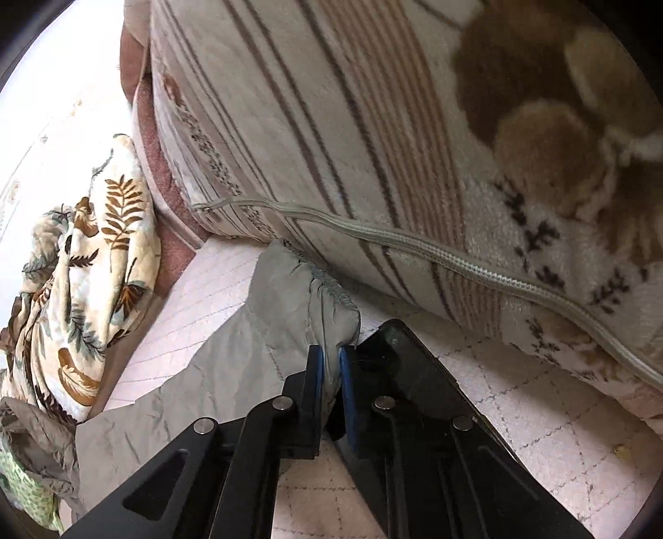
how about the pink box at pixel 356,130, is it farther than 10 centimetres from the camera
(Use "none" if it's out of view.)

none

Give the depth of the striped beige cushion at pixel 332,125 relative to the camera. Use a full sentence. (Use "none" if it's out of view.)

Relative to the camera, the striped beige cushion at pixel 332,125 sits at a depth of 7.4 centimetres.

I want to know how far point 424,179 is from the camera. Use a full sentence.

Point 424,179 appears at a camera distance of 6.3 centimetres.

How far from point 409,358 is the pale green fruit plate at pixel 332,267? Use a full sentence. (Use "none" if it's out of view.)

none

